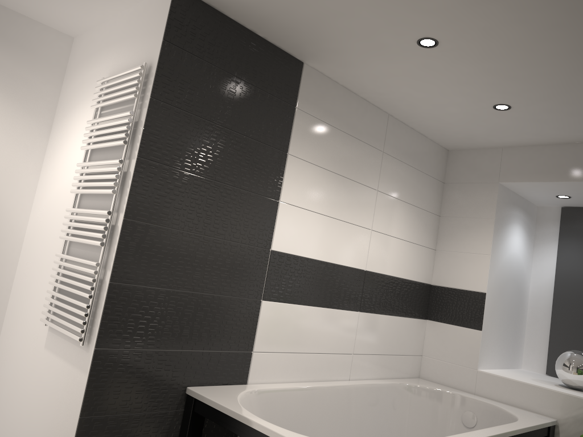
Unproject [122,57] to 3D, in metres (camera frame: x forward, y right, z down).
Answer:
(2.61, -0.87, -0.75)

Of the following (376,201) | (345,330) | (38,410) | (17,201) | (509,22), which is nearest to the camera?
(509,22)

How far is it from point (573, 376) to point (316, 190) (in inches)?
85.7

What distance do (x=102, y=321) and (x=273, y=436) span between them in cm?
86

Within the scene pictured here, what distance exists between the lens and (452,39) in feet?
7.99

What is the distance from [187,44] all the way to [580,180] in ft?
9.02

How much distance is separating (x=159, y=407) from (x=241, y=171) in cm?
121

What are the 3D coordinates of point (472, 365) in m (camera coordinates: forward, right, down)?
(3.68, 1.32, 1.19)

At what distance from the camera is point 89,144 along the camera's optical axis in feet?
8.52

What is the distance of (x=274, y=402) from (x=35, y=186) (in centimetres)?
191

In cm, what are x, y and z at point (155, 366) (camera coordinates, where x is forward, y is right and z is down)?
(232, -62, 76)

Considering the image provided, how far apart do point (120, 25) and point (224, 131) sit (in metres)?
0.84

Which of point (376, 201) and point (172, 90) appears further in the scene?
point (376, 201)

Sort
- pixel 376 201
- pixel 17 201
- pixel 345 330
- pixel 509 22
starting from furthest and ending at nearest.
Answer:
pixel 376 201, pixel 345 330, pixel 17 201, pixel 509 22

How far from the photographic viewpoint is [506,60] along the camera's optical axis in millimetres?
2548

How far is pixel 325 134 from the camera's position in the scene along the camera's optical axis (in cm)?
312

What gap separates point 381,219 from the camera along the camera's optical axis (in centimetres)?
355

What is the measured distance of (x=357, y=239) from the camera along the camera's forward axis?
337 centimetres

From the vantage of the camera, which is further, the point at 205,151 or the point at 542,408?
the point at 542,408

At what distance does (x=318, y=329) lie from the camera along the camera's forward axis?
122 inches

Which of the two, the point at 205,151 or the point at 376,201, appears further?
the point at 376,201

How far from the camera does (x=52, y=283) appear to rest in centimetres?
246

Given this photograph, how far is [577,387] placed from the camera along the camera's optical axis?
135 inches
